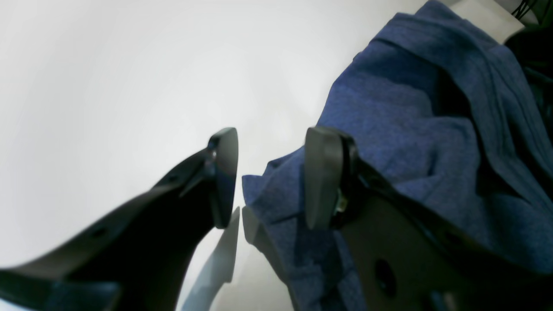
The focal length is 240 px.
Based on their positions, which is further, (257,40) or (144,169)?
(257,40)

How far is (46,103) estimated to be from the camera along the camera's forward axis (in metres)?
0.159

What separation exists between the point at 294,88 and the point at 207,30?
102mm

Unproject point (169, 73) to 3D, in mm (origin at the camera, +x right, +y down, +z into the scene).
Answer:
(-91, -68, 190)

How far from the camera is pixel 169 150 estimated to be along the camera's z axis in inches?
6.22

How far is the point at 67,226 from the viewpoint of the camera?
5.00 inches

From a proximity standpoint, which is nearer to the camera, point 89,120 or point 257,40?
point 89,120

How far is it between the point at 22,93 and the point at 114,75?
58 millimetres

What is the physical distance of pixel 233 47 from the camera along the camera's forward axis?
218mm

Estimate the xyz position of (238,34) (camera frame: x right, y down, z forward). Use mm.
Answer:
(-41, -120, 227)

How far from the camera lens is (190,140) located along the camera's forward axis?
165mm

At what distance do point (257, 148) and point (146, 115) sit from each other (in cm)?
8.3

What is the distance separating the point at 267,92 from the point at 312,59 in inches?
2.60

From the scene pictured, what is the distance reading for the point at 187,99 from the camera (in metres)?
0.181

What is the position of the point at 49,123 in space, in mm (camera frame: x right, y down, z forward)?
(-154, -23, 153)

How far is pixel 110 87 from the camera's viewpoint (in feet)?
0.570

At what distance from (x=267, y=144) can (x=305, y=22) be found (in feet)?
0.541

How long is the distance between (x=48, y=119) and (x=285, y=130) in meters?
0.162

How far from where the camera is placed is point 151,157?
15.4 cm

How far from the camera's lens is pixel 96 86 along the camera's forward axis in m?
0.172
